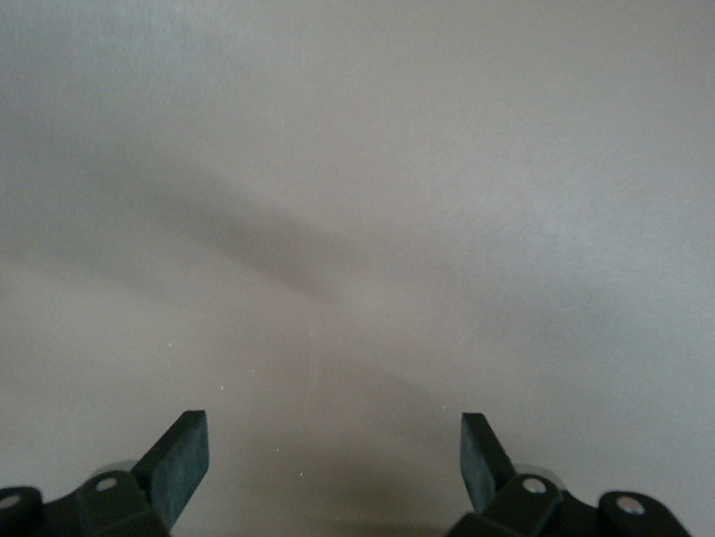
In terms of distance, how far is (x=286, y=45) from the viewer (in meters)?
0.221

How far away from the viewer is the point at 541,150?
242mm

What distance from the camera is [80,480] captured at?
294 millimetres

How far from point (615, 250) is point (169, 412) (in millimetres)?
300

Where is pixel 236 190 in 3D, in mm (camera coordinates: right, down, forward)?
(-70, -46, 242)

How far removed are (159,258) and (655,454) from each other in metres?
0.362

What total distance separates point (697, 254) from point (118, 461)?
398mm

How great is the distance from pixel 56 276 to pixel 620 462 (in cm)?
39.5

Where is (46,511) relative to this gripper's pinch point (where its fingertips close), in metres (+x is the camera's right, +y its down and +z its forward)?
(-0.064, -0.006, -0.063)

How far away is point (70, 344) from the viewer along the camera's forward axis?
0.265 meters

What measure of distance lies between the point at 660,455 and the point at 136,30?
0.426m

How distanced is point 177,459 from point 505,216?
207 millimetres

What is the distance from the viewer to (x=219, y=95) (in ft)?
0.746

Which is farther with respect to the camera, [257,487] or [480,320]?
[257,487]

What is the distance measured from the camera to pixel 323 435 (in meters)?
0.292

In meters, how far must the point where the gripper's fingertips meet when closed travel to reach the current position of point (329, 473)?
0.158

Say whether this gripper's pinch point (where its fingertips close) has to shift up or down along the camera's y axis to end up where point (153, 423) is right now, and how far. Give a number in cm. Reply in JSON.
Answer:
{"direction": "down", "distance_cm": 3.7}

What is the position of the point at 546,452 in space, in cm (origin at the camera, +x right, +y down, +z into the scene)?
(13.1, 12.7, 30.4)

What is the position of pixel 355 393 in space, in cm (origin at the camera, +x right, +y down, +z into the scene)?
(-0.3, 7.8, 28.3)

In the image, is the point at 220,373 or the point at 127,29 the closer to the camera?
the point at 127,29

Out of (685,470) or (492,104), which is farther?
(685,470)

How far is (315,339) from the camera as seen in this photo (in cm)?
27.1

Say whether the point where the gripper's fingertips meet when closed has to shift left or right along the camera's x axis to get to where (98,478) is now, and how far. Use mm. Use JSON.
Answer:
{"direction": "left", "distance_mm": 54}

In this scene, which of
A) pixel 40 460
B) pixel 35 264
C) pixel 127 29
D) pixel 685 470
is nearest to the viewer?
pixel 127 29

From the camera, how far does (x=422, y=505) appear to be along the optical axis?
314 mm

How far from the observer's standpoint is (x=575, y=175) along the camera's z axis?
0.810 ft

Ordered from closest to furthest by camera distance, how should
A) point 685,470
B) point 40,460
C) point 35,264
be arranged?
point 35,264 → point 40,460 → point 685,470
